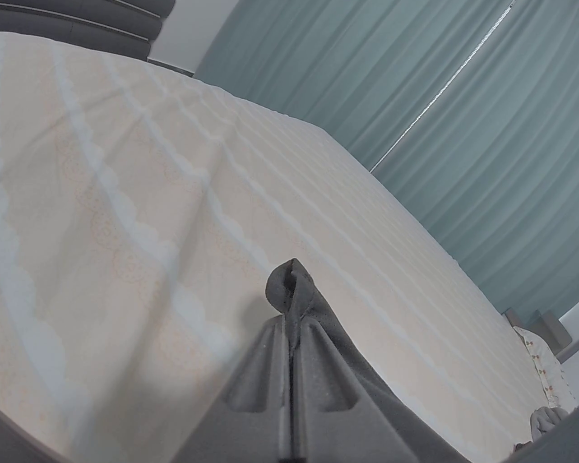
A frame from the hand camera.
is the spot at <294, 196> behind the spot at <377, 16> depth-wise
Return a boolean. false
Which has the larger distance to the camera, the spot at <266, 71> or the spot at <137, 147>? spot at <266, 71>
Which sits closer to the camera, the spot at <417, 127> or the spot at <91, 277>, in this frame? spot at <91, 277>
